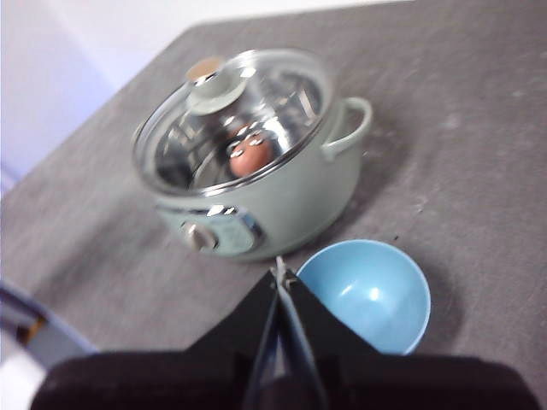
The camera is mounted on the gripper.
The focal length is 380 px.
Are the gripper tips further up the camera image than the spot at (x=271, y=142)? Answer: No
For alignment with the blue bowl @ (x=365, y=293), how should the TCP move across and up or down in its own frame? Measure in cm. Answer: 8.3 centimetres to the right, 14.3 centimetres down
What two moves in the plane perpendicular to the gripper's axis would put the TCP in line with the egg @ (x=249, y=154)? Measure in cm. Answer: 3.5 centimetres to the left, 3.8 centimetres down
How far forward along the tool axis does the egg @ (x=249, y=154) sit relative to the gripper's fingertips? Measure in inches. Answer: Roughly 13.1 inches
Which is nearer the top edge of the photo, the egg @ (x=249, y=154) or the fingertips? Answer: The egg @ (x=249, y=154)
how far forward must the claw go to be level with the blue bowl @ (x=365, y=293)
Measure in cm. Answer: Roughly 20.0 centimetres
